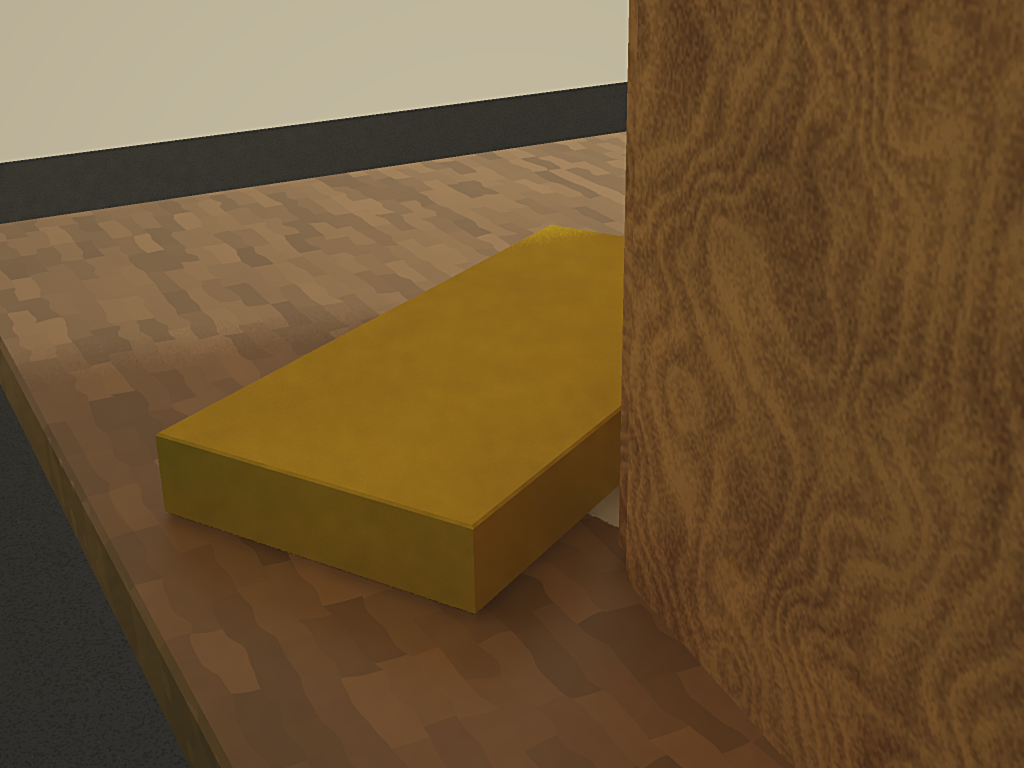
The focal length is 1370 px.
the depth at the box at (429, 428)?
430 mm
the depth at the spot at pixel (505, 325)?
510 mm
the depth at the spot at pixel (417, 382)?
463 mm
